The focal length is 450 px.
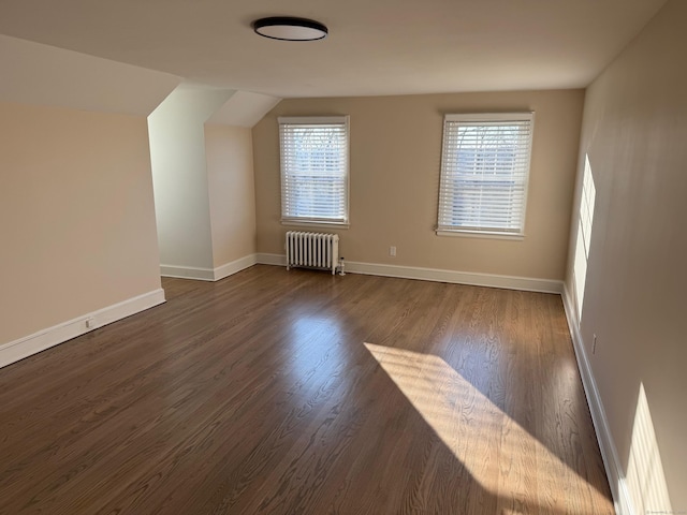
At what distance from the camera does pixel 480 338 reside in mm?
3879

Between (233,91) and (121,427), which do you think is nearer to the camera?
(121,427)

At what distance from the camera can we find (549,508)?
78.8 inches

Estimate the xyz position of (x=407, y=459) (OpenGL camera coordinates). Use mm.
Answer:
(332, -1051, -2324)

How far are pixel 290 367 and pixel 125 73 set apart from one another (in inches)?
105

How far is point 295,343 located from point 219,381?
796 millimetres

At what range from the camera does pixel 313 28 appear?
2330 mm

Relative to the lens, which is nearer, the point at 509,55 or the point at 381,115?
the point at 509,55

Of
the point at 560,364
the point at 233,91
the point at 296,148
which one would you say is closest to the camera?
the point at 560,364

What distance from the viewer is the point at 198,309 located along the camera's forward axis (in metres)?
4.60

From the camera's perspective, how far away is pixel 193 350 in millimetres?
3631

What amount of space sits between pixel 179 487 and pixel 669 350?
7.00 feet

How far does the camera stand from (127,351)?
3613mm

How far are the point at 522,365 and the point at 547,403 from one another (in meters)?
0.54

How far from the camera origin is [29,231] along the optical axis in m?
3.41

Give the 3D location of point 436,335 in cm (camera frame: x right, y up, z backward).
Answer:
(82, -69, -395)

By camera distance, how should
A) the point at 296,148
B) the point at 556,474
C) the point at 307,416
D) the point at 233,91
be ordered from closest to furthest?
the point at 556,474
the point at 307,416
the point at 233,91
the point at 296,148

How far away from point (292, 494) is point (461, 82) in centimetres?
378

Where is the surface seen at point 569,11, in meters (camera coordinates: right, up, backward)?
(1.05, 1.15, -2.08)

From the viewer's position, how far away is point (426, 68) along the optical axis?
3.52 meters

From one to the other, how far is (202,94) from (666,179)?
4.68 metres

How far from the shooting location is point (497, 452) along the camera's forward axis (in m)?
2.39

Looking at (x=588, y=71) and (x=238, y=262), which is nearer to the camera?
(x=588, y=71)
